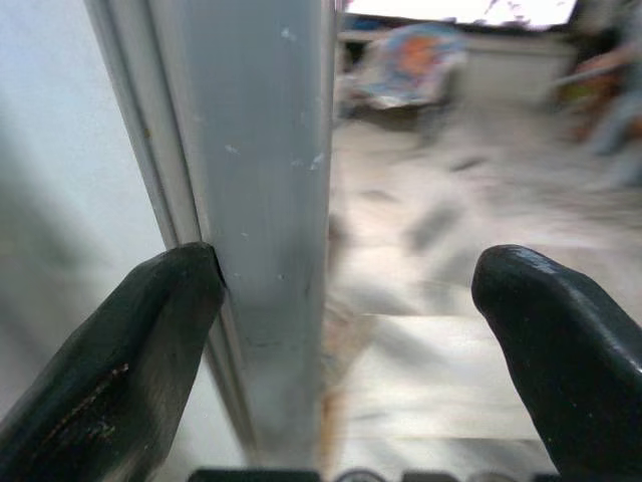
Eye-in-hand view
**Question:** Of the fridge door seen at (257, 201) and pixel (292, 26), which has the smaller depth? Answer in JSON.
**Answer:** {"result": "pixel (292, 26)"}

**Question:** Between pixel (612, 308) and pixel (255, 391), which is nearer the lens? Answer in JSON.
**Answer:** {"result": "pixel (612, 308)"}

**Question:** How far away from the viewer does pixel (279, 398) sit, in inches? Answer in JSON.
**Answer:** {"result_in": 5.7}

